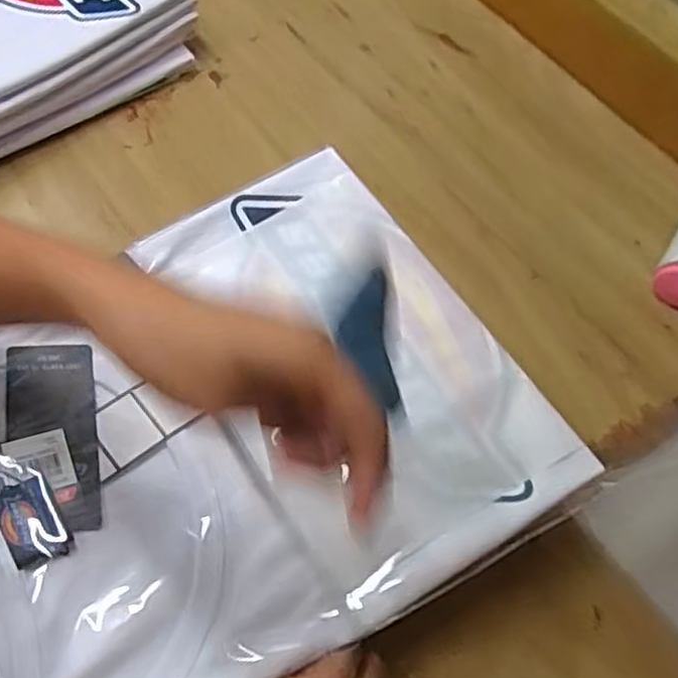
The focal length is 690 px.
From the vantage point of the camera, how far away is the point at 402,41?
25.64 inches

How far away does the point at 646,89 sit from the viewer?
2.033 ft

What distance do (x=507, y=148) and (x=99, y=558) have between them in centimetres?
46.0

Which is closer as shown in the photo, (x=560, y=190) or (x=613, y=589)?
(x=613, y=589)

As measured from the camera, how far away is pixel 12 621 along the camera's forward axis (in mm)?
313

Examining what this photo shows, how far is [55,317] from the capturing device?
10.75 inches

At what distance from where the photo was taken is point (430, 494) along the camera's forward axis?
40.0 cm

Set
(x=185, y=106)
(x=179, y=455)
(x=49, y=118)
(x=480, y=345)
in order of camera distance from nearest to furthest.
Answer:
(x=179, y=455) < (x=480, y=345) < (x=49, y=118) < (x=185, y=106)

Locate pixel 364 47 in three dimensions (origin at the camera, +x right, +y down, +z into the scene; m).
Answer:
(0.012, -0.261, 0.638)

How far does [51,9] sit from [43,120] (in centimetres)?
9.5

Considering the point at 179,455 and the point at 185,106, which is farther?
the point at 185,106

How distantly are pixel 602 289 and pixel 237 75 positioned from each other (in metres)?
0.343

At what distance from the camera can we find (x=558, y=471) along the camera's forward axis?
408 mm

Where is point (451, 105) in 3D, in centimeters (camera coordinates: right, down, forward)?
(8.4, -20.1, 62.7)

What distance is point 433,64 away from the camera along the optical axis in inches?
25.50

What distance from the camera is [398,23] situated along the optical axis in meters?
0.663

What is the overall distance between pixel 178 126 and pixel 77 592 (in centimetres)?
38.4

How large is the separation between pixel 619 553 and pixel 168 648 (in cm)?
28.5

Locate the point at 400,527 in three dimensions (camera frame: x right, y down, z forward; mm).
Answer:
(26, 102, 393)

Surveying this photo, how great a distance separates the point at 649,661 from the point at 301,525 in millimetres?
221

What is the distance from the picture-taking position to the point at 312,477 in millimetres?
398

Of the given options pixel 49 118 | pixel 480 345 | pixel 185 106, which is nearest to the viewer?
pixel 480 345

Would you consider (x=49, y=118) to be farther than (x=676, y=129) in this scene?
No
